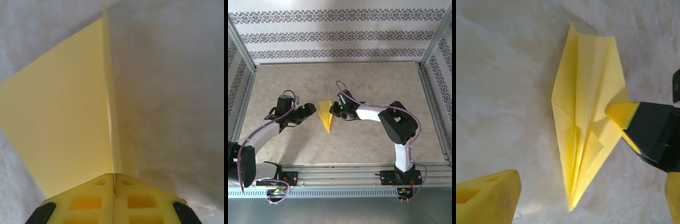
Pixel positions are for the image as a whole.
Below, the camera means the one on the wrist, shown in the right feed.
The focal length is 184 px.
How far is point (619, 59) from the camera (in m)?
0.222
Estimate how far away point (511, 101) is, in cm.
16.3
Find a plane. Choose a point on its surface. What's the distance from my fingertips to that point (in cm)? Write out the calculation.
Where the fingertips would meet: pixel (593, 180), depth ≈ 9.4 cm
Plane: pixel (585, 112), depth ≈ 19.9 cm
Ahead = object depth - fingertip depth = 19.9 - 9.4 = 10.5 cm
Right of the fingertips ≈ -0.8 cm
Down from the fingertips ≈ -3.6 cm
Total distance = √(ahead² + right² + down²) = √(10.5² + (-0.8)² + (-3.6)²) = 11.1 cm
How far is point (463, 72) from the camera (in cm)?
13.6
